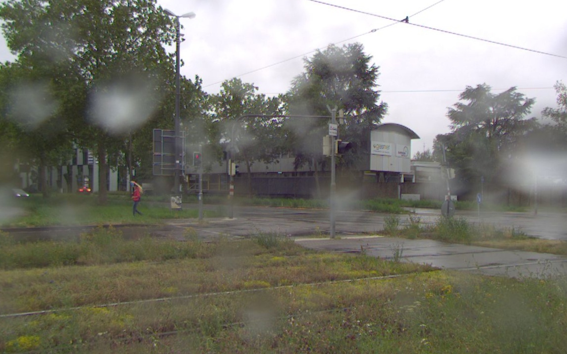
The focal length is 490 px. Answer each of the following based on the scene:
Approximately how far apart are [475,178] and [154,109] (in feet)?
110

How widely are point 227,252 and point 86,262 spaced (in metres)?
3.11

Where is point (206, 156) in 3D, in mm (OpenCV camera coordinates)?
(-10817, -2748, 68378)

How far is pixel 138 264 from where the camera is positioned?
8385 millimetres

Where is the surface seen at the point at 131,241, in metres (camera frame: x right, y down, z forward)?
(-3.21, 1.31, 10.22)

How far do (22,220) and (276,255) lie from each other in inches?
400

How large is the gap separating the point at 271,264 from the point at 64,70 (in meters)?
32.6

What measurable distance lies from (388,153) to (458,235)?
47.9 meters

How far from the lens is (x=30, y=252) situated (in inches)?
352

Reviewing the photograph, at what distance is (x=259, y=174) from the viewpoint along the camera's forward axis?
7301 cm

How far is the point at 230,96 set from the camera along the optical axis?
203 ft

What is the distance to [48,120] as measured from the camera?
127 ft

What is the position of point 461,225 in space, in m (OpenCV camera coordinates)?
(5.46, 1.42, 15.08)

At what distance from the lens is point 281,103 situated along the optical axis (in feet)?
163

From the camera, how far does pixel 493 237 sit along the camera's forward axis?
13.7 m

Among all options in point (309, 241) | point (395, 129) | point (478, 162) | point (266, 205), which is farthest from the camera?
point (395, 129)

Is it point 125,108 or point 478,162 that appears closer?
point 125,108

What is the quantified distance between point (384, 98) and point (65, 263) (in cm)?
5382

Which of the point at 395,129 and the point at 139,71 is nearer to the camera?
the point at 139,71

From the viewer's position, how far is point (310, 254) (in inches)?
394

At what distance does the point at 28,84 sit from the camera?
32.1 meters

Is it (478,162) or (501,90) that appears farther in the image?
(501,90)

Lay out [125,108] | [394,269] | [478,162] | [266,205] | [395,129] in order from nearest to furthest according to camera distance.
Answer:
1. [394,269]
2. [125,108]
3. [266,205]
4. [478,162]
5. [395,129]
